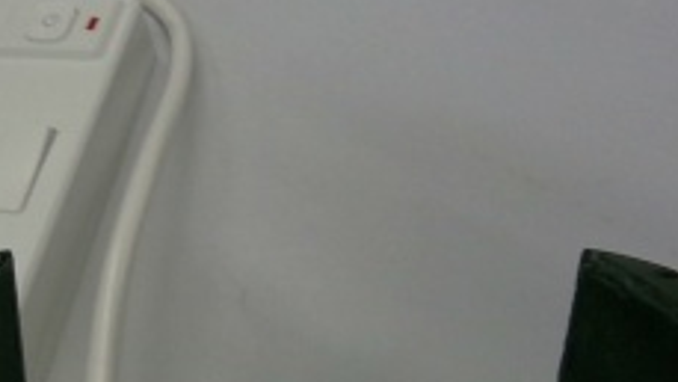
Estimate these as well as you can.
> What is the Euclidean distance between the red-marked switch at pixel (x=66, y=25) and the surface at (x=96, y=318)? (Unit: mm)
106 millimeters
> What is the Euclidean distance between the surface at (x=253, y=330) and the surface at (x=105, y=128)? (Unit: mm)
75 millimeters
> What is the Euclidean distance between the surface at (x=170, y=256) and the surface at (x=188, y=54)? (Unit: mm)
74 millimeters
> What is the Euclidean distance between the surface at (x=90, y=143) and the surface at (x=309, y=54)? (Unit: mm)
89 millimeters
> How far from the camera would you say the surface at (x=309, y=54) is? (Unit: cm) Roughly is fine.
23 centimeters
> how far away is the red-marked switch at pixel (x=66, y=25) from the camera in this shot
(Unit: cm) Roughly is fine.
20 centimeters
